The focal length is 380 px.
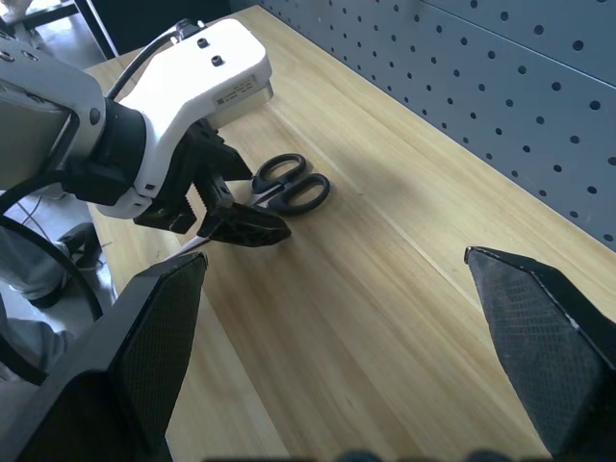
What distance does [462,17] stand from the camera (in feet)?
0.877

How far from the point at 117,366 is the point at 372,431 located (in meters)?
0.185

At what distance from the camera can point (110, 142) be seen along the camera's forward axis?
19.3cm

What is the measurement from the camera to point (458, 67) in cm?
29.0

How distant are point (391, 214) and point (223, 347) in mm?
156

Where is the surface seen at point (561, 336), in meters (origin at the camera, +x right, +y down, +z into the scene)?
(0.047, 0.019, 0.069)

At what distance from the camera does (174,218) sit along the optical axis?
0.814 feet

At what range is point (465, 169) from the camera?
31.3 centimetres

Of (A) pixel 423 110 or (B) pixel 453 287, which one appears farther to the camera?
(A) pixel 423 110

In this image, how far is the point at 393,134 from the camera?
1.140ft

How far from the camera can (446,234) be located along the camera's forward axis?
0.275 metres

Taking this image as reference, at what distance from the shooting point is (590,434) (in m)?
0.064

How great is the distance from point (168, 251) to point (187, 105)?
15.1 centimetres

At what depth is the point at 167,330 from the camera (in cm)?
7.9

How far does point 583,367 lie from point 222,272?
0.242 meters

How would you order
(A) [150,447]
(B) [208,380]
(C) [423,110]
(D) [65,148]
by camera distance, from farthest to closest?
(C) [423,110] → (B) [208,380] → (D) [65,148] → (A) [150,447]

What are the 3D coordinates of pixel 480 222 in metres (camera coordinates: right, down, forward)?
(0.131, -0.005, 0.278)

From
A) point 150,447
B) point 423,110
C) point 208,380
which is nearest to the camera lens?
point 150,447

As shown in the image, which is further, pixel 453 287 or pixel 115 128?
pixel 453 287

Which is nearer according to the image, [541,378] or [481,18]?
[541,378]

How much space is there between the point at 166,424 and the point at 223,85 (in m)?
0.166

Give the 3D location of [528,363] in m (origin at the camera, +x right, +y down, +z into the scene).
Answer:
(0.047, 0.028, 0.078)
